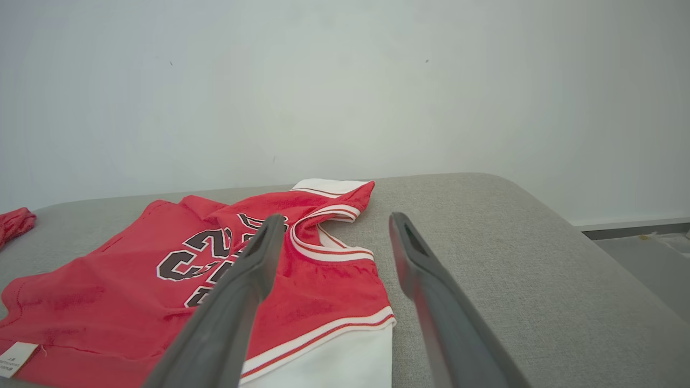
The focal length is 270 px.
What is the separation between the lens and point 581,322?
0.228 metres

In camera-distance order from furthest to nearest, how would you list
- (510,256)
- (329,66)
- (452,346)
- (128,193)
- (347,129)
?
(128,193) → (347,129) → (329,66) → (510,256) → (452,346)

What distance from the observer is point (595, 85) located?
0.589m

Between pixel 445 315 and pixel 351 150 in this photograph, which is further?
pixel 351 150

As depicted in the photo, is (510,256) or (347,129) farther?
(347,129)

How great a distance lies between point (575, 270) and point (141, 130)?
0.878 m

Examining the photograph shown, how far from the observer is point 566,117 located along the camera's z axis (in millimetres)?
625

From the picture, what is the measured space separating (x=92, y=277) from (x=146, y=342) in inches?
4.68

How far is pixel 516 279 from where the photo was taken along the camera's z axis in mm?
273

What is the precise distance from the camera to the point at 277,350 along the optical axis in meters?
0.224

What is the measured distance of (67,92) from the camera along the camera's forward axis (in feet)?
1.924

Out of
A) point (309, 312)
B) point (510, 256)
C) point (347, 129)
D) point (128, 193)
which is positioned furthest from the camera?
point (128, 193)

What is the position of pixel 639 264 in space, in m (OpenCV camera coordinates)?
(0.845, 0.143, 0.713)

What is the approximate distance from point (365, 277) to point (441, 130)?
19.95 inches

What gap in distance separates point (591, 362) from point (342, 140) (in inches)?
22.96

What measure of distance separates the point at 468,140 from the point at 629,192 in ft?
1.745

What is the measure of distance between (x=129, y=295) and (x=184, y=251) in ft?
0.250

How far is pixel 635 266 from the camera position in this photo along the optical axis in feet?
2.347

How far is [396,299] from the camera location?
0.860ft

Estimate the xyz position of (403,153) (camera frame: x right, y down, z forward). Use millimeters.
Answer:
(147, -157, 669)

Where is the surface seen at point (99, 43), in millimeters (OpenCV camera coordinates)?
(-538, -375, 542)

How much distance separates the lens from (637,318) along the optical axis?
0.743ft
